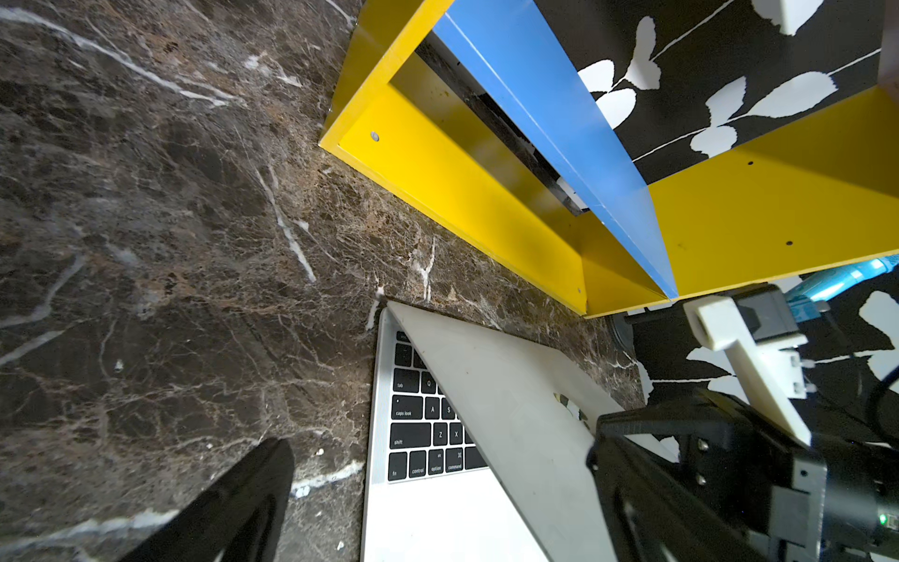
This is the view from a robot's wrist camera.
sideways offset of the keyboard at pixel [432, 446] from fingertips: 0.7 cm left
TCP to the keyboard along tool axis: 10.7 cm
